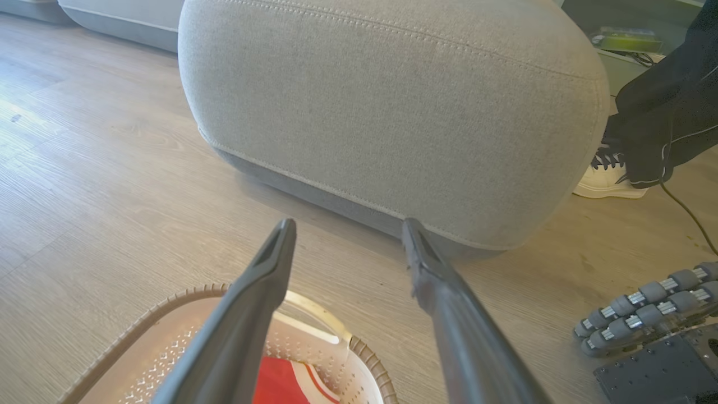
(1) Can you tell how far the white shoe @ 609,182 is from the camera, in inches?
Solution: 26.5 in
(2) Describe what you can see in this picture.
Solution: Two gray gripper fingers reach over a wooden floor toward a light basket holding a red and white item, with a gray upholstered piece of furniture ahead and a person's shoe and part of a wheeled machine on the right.
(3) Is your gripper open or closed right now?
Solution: My gripper is open.
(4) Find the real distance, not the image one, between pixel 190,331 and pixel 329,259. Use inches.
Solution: 9.2 in
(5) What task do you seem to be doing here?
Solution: I seem to be handling a laundry-style basket with a red item in it, though the exact task isn't clear.
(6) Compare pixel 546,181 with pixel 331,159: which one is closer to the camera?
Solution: Pixel 546,181
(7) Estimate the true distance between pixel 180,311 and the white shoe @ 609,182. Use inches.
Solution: 36.0 in
